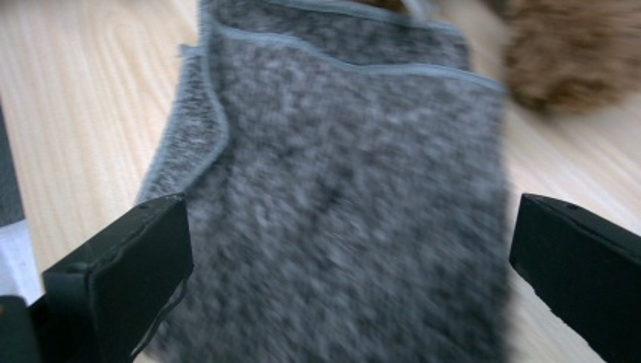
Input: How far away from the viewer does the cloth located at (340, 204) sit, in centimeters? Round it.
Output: 13 cm
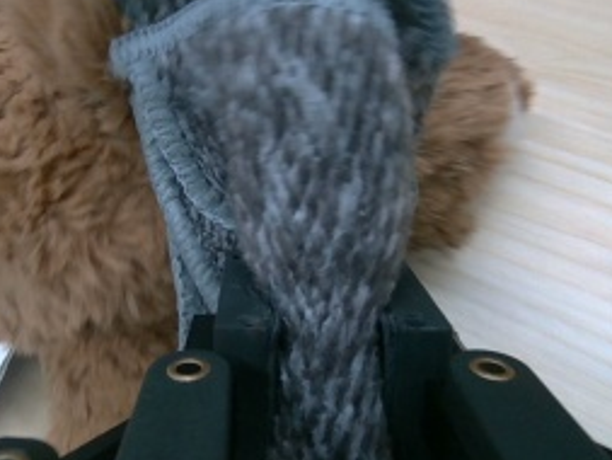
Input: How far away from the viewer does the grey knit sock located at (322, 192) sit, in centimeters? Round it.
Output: 8 cm
